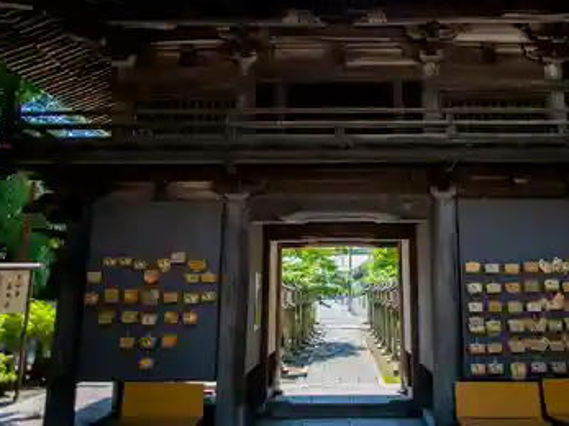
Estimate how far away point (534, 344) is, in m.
7.75
